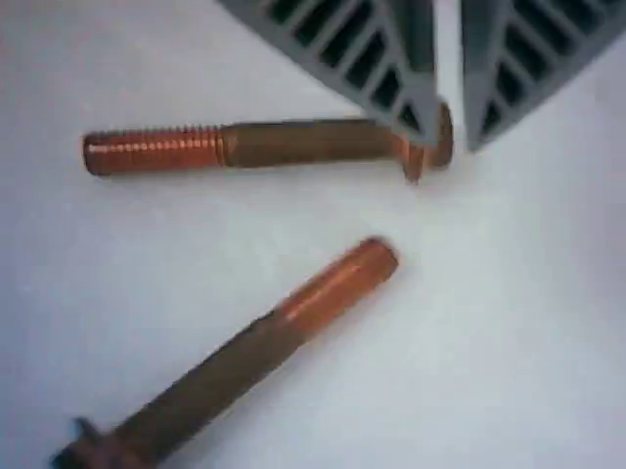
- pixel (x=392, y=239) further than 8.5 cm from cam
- yes
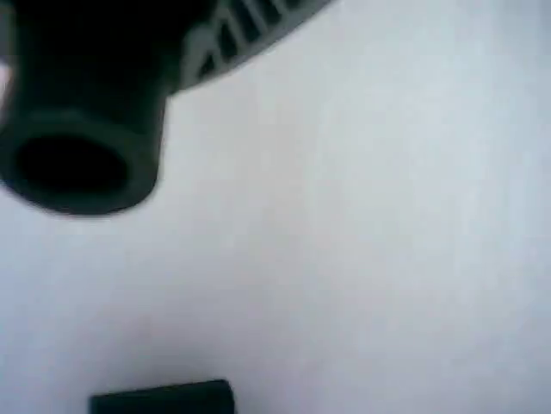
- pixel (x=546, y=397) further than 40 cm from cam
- no
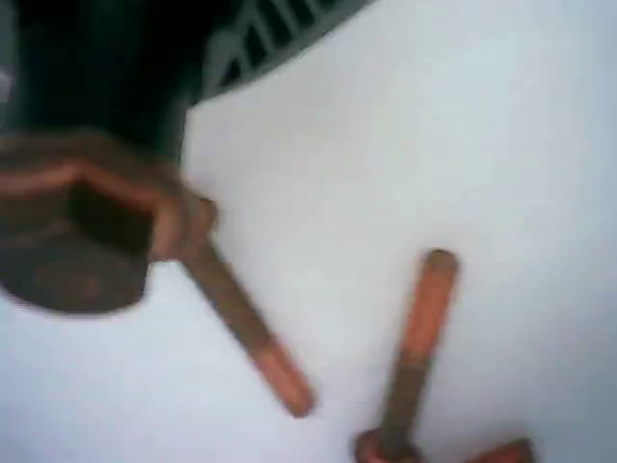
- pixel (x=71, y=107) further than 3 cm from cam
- yes
